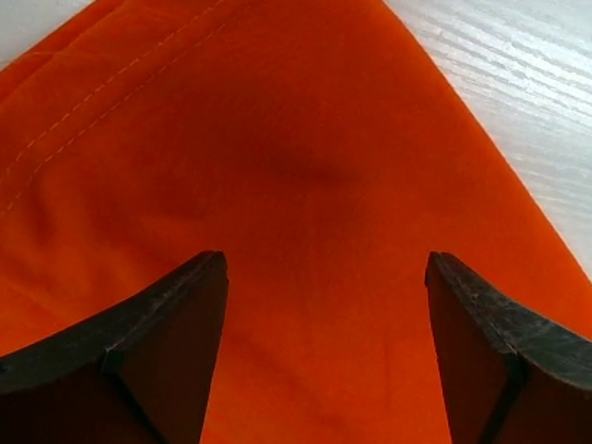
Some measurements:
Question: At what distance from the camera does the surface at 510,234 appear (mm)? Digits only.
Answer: 181

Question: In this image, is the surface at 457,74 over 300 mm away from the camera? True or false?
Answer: false

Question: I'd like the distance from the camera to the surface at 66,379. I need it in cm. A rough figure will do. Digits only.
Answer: 7

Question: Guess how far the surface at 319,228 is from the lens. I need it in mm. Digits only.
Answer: 173

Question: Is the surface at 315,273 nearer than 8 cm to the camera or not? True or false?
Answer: false

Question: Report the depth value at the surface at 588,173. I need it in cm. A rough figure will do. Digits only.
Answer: 18

